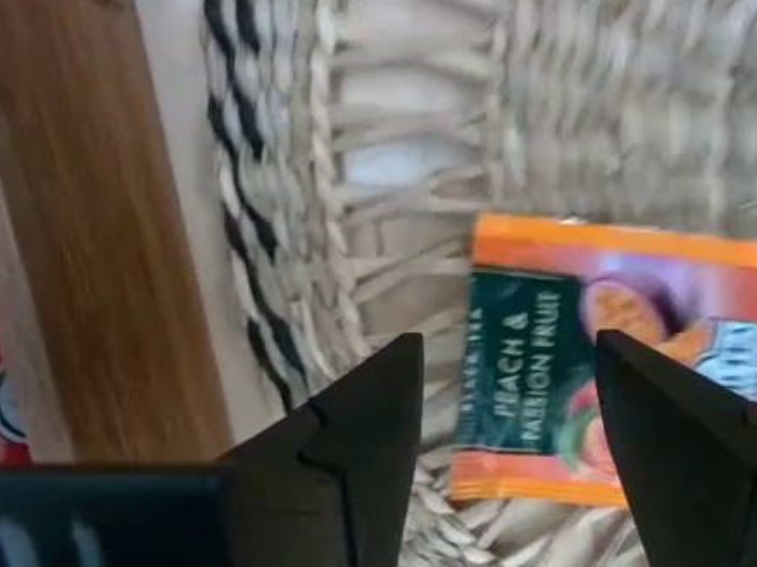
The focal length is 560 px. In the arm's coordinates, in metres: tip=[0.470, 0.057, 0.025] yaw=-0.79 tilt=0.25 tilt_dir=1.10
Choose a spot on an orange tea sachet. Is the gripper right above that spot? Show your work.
Orange tea sachet: at (538, 350)
Spot straight below the gripper: (513, 341)
Offset right in the image ≈ 0.006 m
Offset up in the image ≈ -0.002 m
Image right, in the arm's axes = (cos(yaw), sin(yaw)) = (cos(-0.79), sin(-0.79)) = (0.704, -0.710)
Image up, in the arm's axes = (-sin(yaw), cos(yaw)) = (0.710, 0.704)
Move = offset right × image right + offset up × image up = 0.006 × (0.704, -0.710) + (-0.002) × (0.710, 0.704) = (0.003, -0.006) m
Target = tip + move = (0.470, 0.057) + (0.003, -0.006) = (0.473, 0.051) m
Length of the move = √(0.003² + (-0.006)²) = 0.007 m
Lined up (within 0.02 m)? 0.007 < 0.02, so yes
